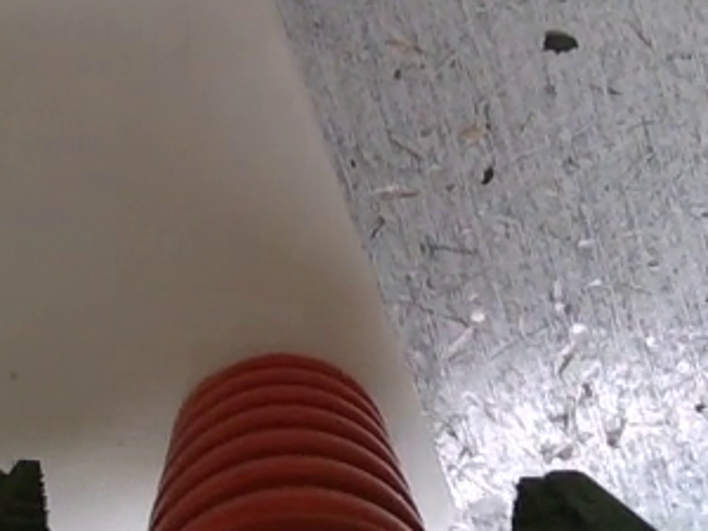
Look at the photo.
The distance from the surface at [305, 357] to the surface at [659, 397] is 56 millimetres.
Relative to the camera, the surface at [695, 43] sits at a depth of 137 millimetres.
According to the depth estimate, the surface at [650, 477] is 149 millimetres from the camera.
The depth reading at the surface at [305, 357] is 132 millimetres.
